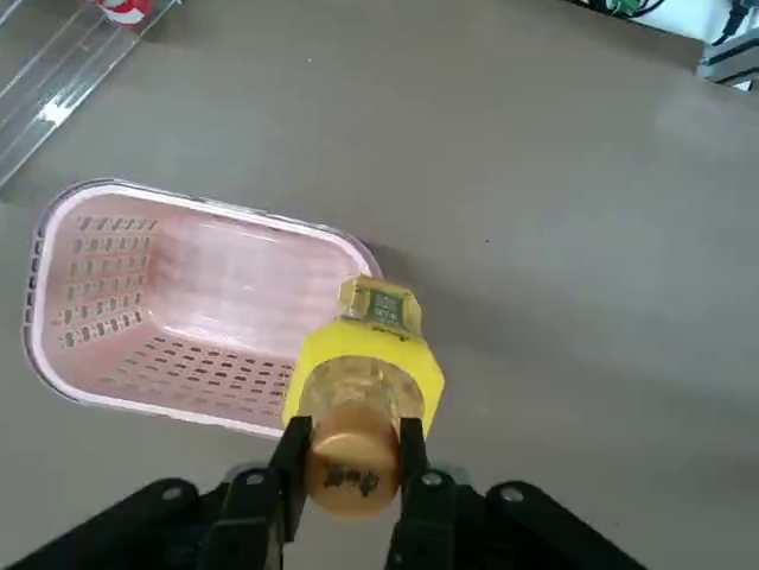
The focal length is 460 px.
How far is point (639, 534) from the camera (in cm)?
66.1
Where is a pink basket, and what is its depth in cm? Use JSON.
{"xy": [174, 305], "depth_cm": 56.1}
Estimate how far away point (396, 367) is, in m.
0.175
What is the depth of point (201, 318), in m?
0.565
